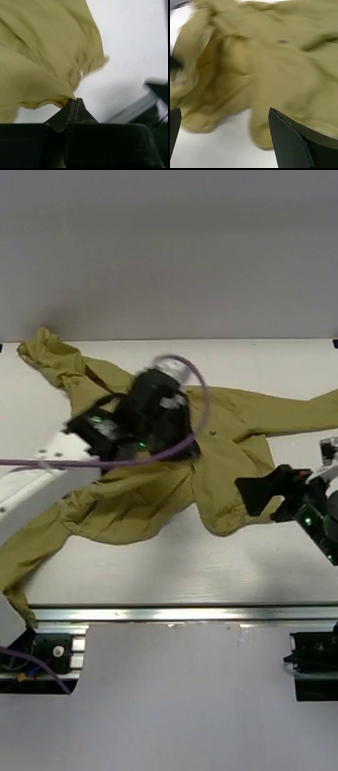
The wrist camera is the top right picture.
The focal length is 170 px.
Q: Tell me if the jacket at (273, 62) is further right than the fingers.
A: Yep
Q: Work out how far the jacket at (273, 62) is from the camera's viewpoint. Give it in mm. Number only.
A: 362
